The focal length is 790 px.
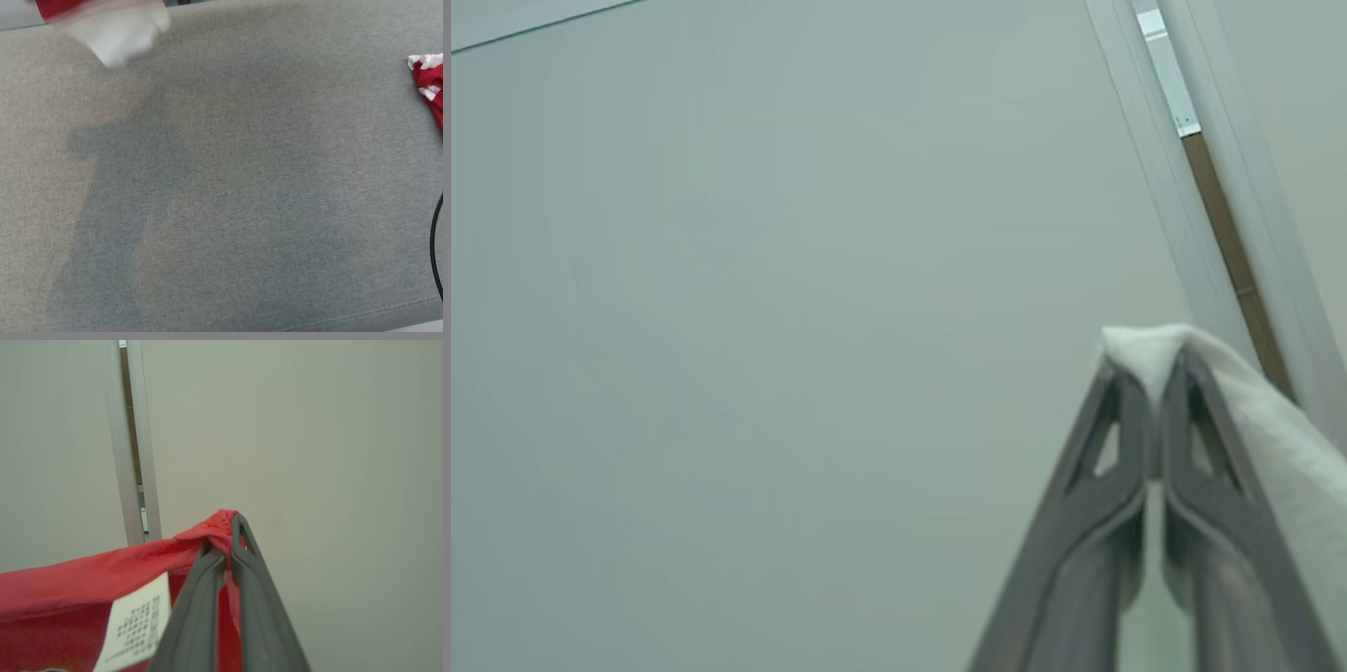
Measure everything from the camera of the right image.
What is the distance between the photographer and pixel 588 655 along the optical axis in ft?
1.674

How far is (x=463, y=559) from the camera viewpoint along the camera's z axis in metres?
0.529

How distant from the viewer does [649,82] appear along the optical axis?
0.518 metres

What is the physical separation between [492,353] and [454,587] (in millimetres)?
137

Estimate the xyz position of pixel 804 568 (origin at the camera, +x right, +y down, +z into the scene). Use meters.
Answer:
(-0.052, 0.136, 0.490)

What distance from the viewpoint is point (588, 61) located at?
0.524 metres

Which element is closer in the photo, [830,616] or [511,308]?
[830,616]

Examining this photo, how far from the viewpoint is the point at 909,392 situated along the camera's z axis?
487mm

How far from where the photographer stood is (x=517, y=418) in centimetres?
52.9

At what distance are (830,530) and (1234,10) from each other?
1.337 ft

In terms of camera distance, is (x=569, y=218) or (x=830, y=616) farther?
(x=569, y=218)

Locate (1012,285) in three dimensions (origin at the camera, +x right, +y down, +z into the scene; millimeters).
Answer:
(69, -32, 479)

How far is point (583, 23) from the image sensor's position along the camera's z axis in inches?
20.60

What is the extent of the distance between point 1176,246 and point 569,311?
36.5 cm

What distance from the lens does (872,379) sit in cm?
49.1

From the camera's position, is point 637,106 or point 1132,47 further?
point 637,106

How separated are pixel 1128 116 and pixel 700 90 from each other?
0.257 meters

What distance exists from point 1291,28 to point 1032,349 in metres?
0.267

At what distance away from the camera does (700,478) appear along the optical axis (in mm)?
506

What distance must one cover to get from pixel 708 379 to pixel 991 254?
0.183 meters

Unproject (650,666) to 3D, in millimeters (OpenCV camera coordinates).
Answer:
(-139, 191, 503)
